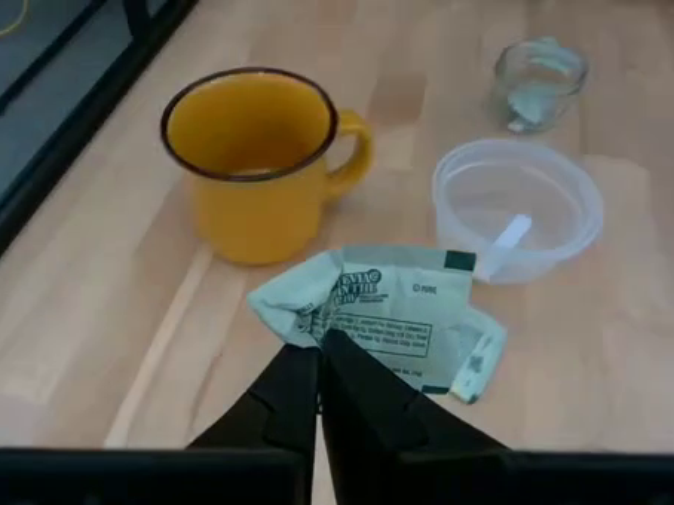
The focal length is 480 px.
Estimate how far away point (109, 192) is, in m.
0.405
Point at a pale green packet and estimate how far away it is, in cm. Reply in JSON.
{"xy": [383, 291], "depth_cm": 11.3}
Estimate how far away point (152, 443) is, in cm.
28.0
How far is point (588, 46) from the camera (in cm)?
50.3
